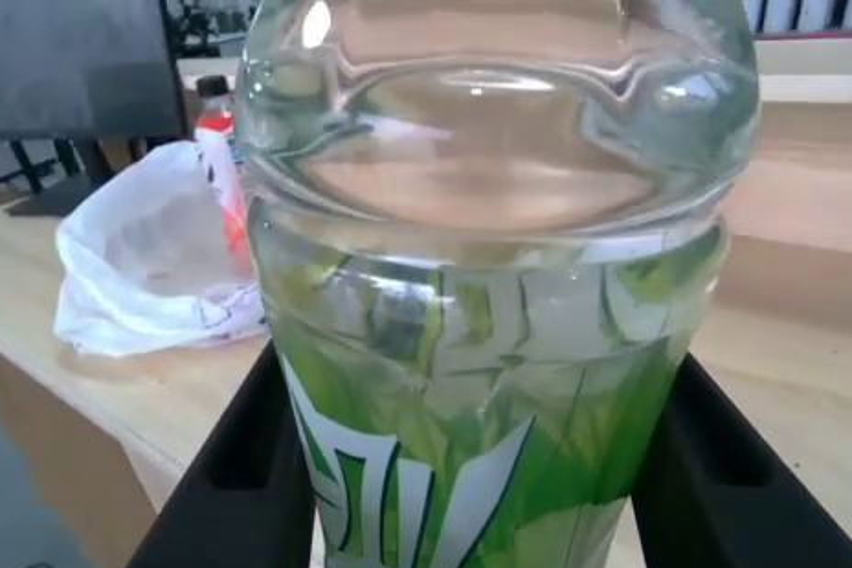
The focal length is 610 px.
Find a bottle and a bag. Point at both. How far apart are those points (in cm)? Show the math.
Bottle: pixel (215, 120), depth ≈ 58.2 cm
Bag: pixel (138, 245), depth ≈ 67.1 cm
Offset in the image plane ≈ 15.9 cm
Depth offset = 67.1 − 58.2 = 8.9 cm
Straight-line distance = √(offset in the image plane² + depth offset²) = √(15.9² + 8.9²) = 18.2 cm
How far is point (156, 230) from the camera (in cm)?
69.0
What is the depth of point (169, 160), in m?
0.667
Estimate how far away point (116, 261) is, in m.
0.645
